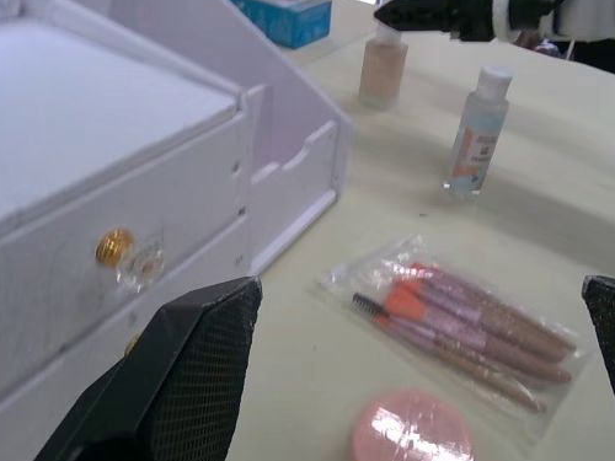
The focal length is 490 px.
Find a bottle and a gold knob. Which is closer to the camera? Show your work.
Bottle: at (485, 111), depth ≈ 35.3 cm
Gold knob: at (116, 244), depth ≈ 17.0 cm
Depths: 17.0 < 35.3
Closer to the camera: gold knob
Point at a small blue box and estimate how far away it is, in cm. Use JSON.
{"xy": [294, 19], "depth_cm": 57.7}
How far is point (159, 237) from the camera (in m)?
0.19
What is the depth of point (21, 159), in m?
0.16
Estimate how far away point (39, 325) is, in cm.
15.3
